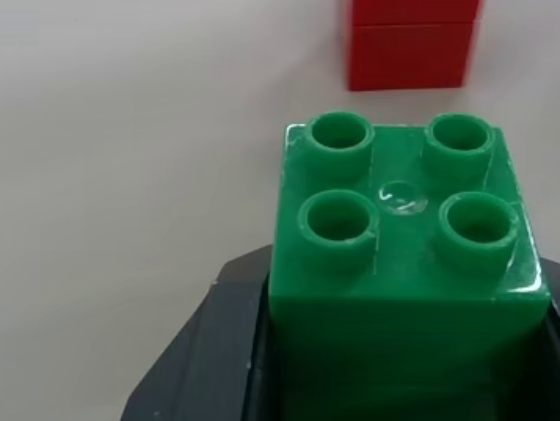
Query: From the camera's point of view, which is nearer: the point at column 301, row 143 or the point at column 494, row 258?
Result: The point at column 494, row 258.
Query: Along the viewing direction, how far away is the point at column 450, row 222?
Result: Roughly 73 millimeters.
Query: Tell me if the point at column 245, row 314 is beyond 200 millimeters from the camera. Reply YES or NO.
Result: NO.
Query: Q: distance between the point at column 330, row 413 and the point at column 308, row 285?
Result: Roughly 26 millimeters.
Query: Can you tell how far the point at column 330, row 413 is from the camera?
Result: Roughly 87 millimeters.
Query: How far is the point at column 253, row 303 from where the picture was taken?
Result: Roughly 74 millimeters.
